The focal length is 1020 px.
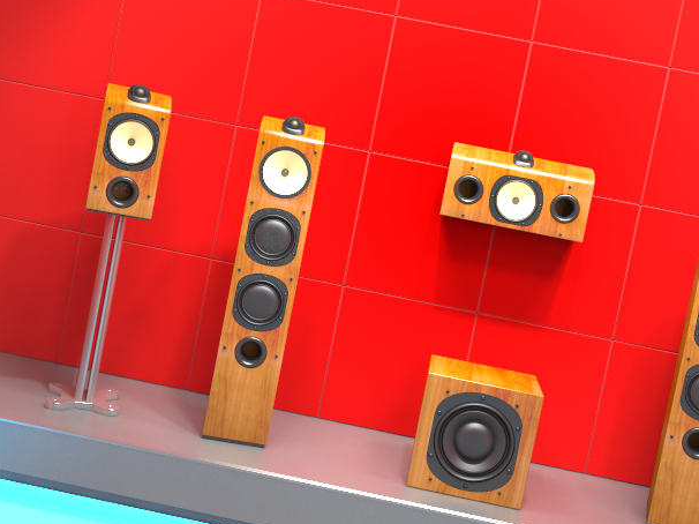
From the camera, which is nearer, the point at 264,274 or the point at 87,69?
the point at 264,274

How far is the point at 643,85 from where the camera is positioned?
3598 mm

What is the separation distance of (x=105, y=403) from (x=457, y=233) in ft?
4.42

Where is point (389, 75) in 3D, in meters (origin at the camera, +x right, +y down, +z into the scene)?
(0.14, -0.68, 3.69)

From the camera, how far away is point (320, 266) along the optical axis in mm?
3768

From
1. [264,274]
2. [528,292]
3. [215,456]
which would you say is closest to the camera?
[215,456]

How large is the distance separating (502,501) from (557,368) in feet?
2.36

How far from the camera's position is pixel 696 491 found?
315 centimetres

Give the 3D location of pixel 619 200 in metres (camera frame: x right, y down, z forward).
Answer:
(0.97, -0.22, 3.64)

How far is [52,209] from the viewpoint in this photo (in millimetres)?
3864

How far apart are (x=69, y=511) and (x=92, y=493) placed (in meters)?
0.15

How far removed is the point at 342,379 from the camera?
12.4ft

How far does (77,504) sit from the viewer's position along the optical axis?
3217 millimetres

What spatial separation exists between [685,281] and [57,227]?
232cm

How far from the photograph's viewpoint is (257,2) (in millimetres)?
3729

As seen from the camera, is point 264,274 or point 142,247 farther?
point 142,247

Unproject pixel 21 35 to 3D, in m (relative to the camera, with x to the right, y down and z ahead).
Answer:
(-1.21, -0.84, 3.83)

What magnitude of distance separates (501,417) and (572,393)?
68 cm

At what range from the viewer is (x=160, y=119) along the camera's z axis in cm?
327

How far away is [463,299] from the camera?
3.72m

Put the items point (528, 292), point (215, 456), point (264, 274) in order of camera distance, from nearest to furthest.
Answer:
point (215, 456) → point (264, 274) → point (528, 292)

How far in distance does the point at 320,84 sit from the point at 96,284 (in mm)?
1076
